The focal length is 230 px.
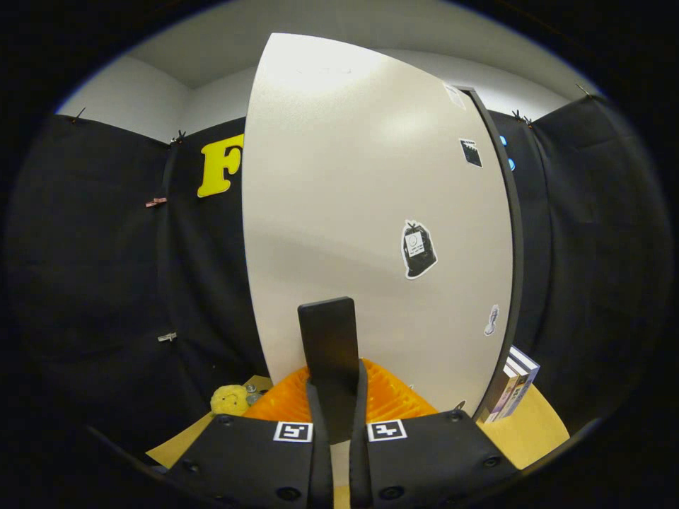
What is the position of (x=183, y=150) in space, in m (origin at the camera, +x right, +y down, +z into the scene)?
(-0.774, -0.605, 0.845)

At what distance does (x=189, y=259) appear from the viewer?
82.4cm

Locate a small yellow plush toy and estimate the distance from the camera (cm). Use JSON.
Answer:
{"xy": [228, 399], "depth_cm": 51.6}

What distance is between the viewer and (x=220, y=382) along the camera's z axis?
0.798m

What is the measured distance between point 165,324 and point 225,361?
324 millimetres

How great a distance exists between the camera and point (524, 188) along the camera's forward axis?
2.444 ft

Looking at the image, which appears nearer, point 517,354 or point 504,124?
point 517,354

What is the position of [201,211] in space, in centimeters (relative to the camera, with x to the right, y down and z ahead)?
(-57.9, -21.6, 84.2)

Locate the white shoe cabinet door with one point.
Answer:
[344, 199]

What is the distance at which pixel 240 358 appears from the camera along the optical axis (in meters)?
0.826

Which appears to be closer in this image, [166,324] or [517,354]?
[517,354]

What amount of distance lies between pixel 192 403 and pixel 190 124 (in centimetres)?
159.7

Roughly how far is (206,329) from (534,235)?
150.6cm

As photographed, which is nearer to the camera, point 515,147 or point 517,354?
point 517,354

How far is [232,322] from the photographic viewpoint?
819 mm

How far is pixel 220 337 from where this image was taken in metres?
0.831

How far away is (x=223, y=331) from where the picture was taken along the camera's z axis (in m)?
0.822

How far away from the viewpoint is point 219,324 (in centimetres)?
82.2

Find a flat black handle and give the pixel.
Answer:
(326, 331)

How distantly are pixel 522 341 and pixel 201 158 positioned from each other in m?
1.831
